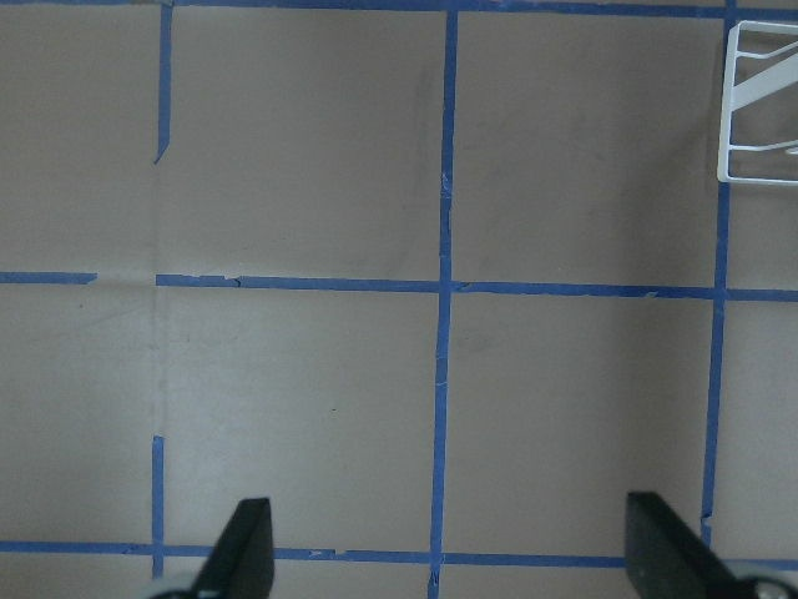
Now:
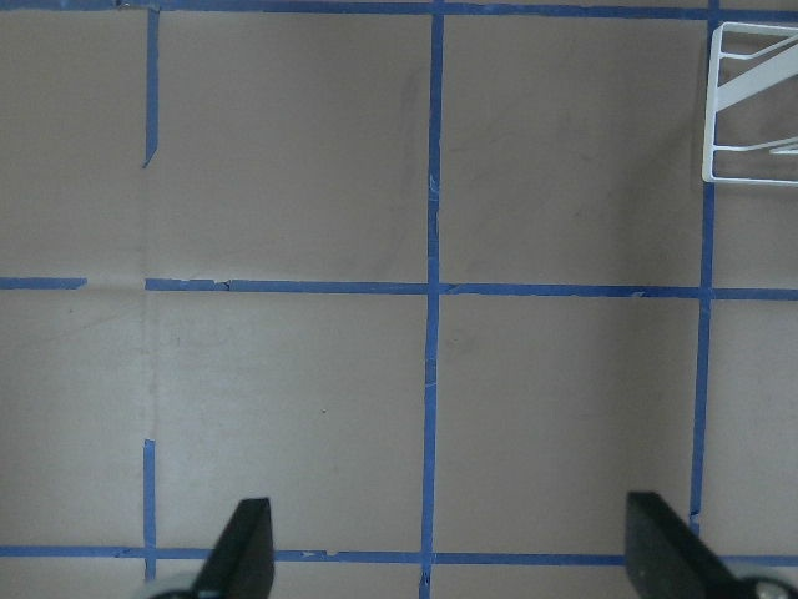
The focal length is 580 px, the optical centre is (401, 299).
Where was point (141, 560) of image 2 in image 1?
[149, 558]
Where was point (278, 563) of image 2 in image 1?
[284, 562]
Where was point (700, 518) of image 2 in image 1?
[712, 521]
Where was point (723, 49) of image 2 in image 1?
[740, 48]
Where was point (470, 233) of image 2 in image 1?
[483, 232]
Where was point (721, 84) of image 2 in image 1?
[737, 83]
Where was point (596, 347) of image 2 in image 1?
[609, 347]
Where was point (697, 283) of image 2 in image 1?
[711, 284]
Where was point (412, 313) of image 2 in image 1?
[423, 311]
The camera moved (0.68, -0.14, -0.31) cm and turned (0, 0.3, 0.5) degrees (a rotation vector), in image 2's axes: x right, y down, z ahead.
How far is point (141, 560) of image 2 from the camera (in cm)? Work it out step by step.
In image 1: (149, 558)
Lens distortion: small
With the camera's turn undone = (149, 558) rotated by (0, -0.3, -0.5) degrees = (148, 561)
Shift in x = 148 - 141 = 7 px, too small to triangulate
Depth ≈ 51.6 cm
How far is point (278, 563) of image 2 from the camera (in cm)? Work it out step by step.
In image 1: (284, 562)
Lens distortion: small
With the camera's turn undone = (284, 562) rotated by (0, -0.3, -0.5) degrees = (283, 563)
Shift in x = 283 - 278 = 5 px, too small to triangulate
Depth ≈ 51.6 cm
